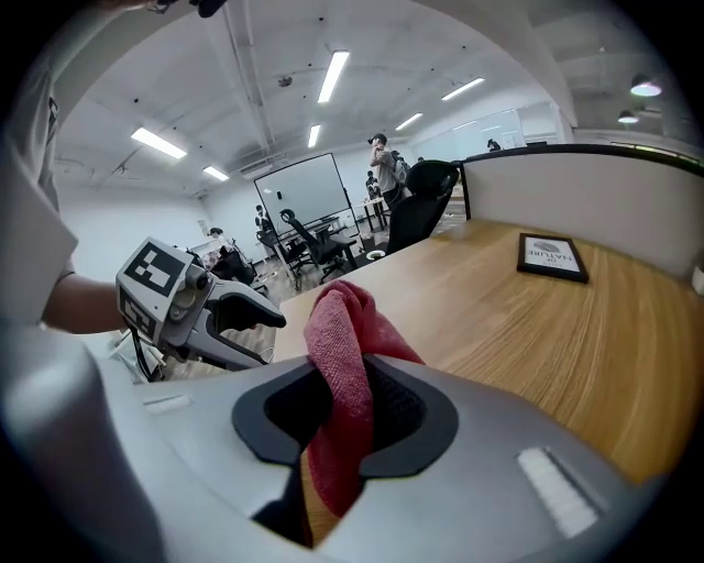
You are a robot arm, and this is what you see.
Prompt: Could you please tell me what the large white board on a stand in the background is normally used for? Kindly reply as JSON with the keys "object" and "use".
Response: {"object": "whiteboard", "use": "writing and drawing with erasable markers"}

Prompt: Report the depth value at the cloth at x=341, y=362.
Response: It's 0.3 feet away.

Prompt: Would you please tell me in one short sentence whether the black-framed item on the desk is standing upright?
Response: No, it is lying flat on the desk.

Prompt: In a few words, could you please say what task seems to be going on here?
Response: Handling a red cloth at a desk, perhaps to wipe it

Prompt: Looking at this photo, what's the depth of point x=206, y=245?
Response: The camera is 13.6 feet from point x=206, y=245.

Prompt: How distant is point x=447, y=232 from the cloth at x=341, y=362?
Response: Around 2.0 feet, point to point.

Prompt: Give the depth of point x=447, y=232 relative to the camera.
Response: Roughly 1.8 feet.

